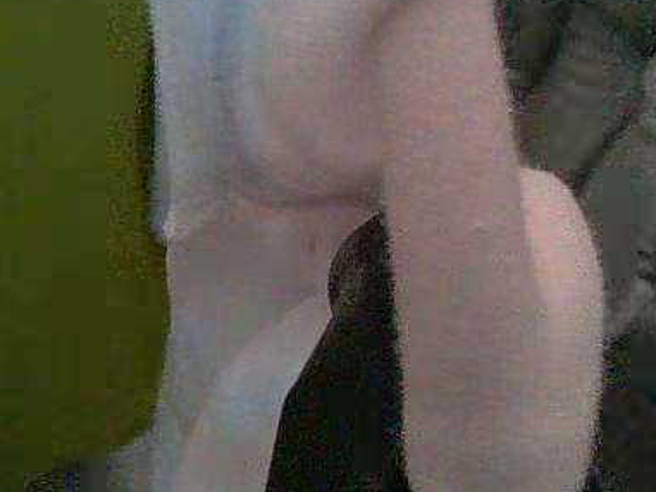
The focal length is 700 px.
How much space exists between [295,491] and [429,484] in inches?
0.52

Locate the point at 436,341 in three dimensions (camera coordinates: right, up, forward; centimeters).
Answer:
(0.9, -0.8, 5.7)

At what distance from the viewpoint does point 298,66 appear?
62mm

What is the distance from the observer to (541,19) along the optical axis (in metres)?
0.605

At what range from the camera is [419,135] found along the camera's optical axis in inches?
2.21

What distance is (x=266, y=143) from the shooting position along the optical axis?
0.071 metres

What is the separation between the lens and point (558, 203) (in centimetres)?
6.1

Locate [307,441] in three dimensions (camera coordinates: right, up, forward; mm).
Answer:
(-2, -18, 67)

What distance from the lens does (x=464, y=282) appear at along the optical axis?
0.056 meters

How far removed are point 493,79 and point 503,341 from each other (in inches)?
0.88

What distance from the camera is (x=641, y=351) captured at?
1.317ft

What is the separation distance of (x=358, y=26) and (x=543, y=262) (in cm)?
2.5

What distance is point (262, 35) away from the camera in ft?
0.201

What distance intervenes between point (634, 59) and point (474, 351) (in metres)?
0.513

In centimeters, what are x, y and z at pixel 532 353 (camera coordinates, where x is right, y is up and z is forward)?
(1.6, -0.9, 5.5)

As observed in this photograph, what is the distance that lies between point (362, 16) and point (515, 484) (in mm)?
40

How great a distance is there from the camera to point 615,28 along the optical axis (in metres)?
0.511
